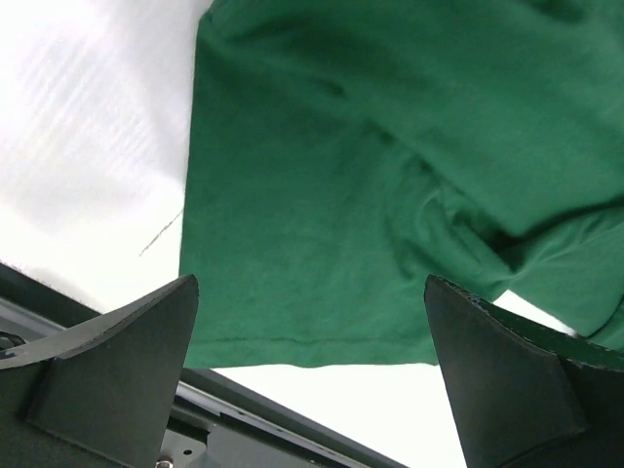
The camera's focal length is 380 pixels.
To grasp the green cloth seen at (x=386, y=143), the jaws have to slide right.
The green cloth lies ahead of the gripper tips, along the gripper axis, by 7.1 centimeters.
